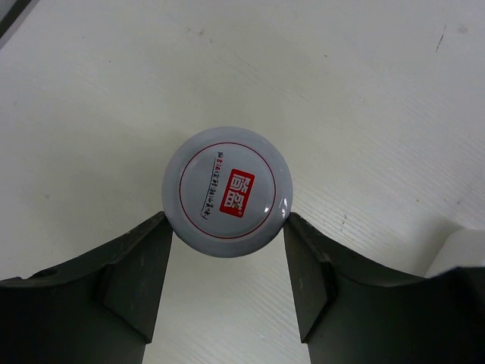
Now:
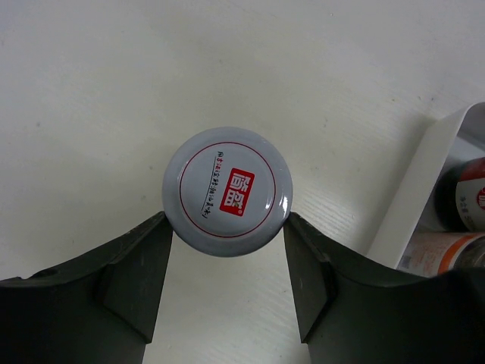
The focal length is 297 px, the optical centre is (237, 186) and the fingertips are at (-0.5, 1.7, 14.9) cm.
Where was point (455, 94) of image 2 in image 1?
[483, 199]
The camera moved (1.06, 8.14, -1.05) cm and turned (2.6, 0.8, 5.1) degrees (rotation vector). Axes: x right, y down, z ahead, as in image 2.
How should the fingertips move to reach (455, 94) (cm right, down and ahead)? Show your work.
Same point in image 1: (483, 199)
Lens distortion: small
Corrected for the turn = (483, 199) rotated by (-2.6, -0.8, -5.1) degrees = (477, 191)
Parallax in y = 191 - 94 = 97 px
Pixels from centre = 191 - 186 = 5 px
Depth = (focal length * move down - pixels from centre * move ahead) / parallax = (297 * 8.14 - 5 * (-1.05)) / 97 = (2417.58 - (-5.25)) / 97 = 2422.83 / 97 = 25.0 cm
Right of the camera: about 18.6 cm
Down from the camera: about -7.9 cm
From the fingertips = (right, down, depth) - fingertips = (18.6, -7.9, 25.0) - (-0.5, 1.7, 14.9) = (19.1, -9.6, 10.1) cm
Would the fingertips close on that exact spot? no
